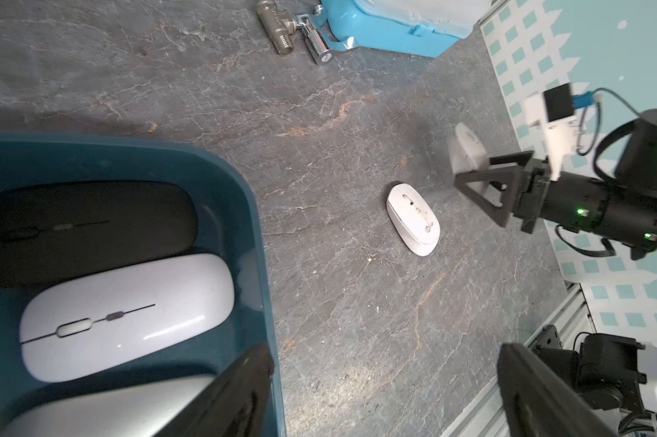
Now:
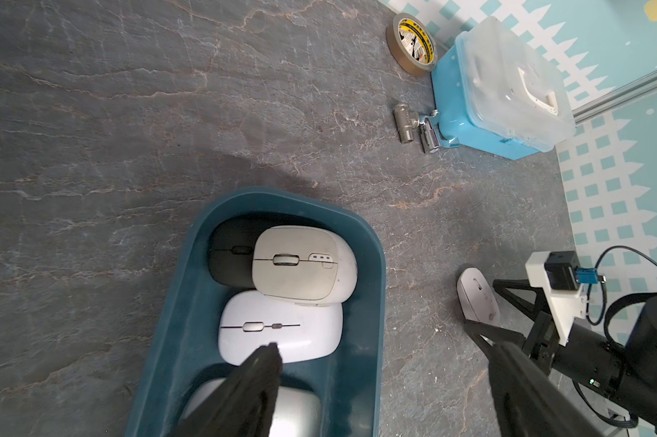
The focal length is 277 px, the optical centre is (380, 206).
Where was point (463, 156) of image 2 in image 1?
[371, 61]
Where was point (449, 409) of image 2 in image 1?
[399, 333]
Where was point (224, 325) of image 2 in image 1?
[25, 339]
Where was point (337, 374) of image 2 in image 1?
[237, 343]
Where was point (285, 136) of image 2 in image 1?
[81, 67]
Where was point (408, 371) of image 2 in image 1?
[341, 312]
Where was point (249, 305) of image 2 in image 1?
[62, 303]
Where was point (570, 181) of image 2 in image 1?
[504, 73]
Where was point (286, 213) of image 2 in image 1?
[82, 168]
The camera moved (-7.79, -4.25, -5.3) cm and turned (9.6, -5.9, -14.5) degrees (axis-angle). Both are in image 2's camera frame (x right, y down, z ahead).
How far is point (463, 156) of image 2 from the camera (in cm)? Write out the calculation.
In image 1: (371, 61)
Lens distortion: small, but non-square pixels can throw off triangulation
Depth by eye ≈ 51.0 cm
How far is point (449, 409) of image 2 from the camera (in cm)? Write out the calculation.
In image 1: (399, 333)
Lens distortion: small, but non-square pixels can throw off triangulation
Depth by eye ≈ 35.5 cm
